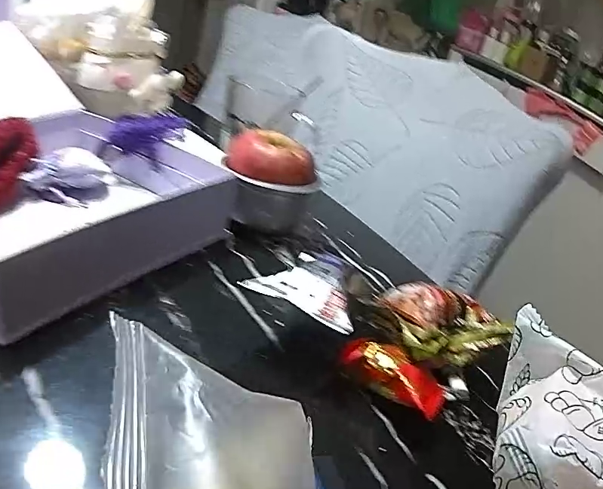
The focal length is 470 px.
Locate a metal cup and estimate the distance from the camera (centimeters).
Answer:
(272, 211), 40.4 centimeters

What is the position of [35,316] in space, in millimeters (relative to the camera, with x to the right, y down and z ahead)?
(-160, 38, 244)

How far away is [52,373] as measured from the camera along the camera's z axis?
0.734ft

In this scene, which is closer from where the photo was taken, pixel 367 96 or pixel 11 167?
pixel 11 167

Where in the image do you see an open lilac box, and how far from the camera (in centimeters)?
(78, 243), 25.7 centimeters

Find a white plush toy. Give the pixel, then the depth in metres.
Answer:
(117, 39), 0.453 metres

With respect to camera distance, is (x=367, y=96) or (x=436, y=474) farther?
(x=367, y=96)

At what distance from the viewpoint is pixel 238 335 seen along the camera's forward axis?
0.976ft

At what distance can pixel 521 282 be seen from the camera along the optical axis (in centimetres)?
159.9

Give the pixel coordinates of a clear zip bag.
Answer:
[207, 484]

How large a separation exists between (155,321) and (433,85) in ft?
1.783

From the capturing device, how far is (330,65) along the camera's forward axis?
69.6 centimetres

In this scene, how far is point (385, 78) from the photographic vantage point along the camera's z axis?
2.198 feet

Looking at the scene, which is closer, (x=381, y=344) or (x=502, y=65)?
(x=381, y=344)

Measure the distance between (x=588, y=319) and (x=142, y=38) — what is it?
1.600m

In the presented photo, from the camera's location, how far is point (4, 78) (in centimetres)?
41.3

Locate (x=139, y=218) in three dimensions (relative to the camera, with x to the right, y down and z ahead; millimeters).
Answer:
(-107, -20, 299)

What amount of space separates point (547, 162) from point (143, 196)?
44.2 cm

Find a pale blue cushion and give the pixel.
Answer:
(403, 137)

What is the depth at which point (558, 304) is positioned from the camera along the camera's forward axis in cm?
149.8

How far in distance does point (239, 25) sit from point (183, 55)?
221.8cm

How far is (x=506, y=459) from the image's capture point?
0.392 feet
